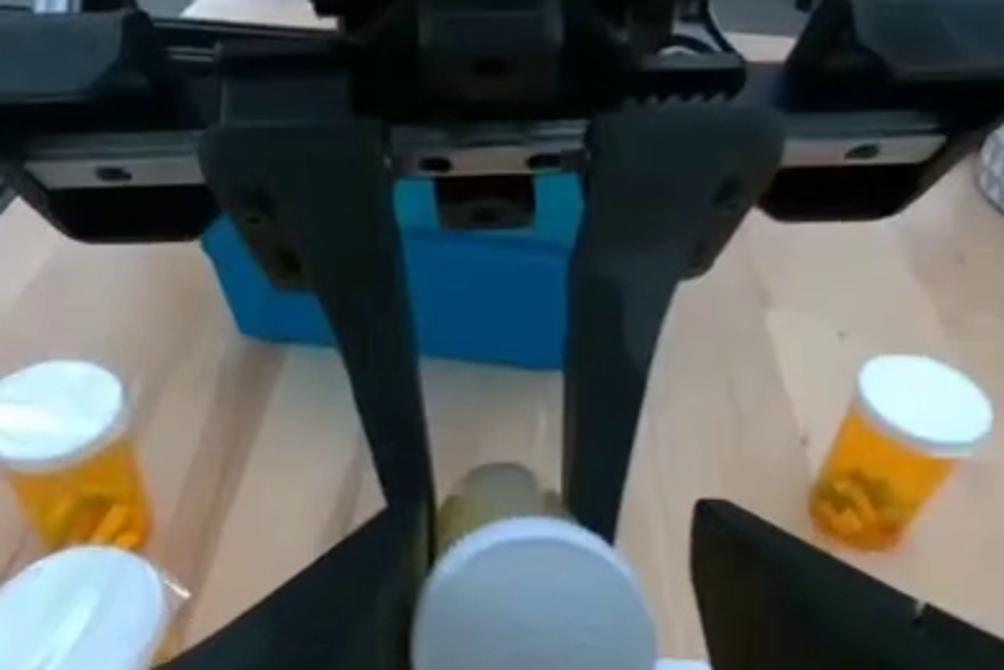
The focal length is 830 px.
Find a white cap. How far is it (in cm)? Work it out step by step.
Pixel: (533, 630)
Opposite edges: (414, 641), (656, 641)
Size in the image = 656 - 414 = 242 px
Physical size ≈ 2.6 cm
Distance = focal length * physical size / size in the image = 830 * 2.6 / 242 = 8.9 cm
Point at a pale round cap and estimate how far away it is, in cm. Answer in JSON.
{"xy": [923, 401], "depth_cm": 28.4}
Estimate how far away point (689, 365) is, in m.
0.39
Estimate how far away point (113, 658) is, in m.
0.20
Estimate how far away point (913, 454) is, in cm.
28.0
